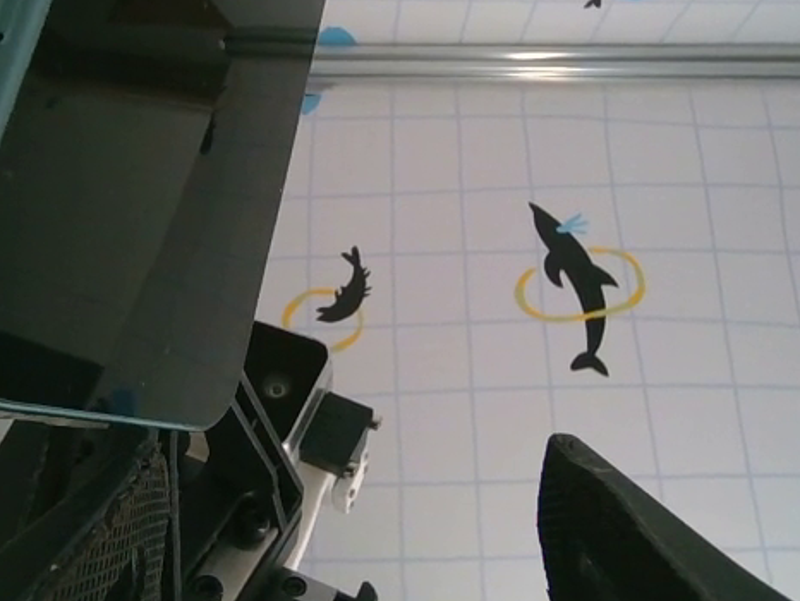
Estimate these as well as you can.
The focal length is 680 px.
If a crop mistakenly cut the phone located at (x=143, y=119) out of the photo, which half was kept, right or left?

right

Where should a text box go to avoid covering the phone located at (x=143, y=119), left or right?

right

